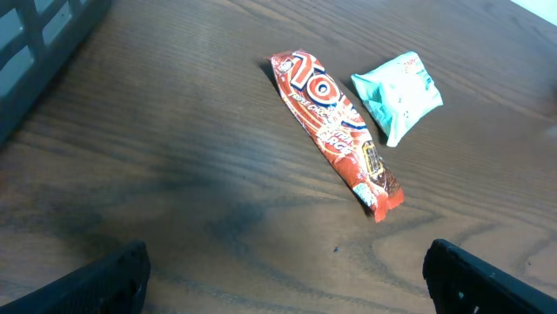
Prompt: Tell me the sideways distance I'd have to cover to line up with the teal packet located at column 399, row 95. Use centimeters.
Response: Right: 11.8cm.

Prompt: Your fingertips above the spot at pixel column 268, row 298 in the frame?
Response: Yes.

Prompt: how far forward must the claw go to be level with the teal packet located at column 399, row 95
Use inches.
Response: About 8.2in.

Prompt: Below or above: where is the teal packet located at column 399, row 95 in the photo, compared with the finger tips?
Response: Above.

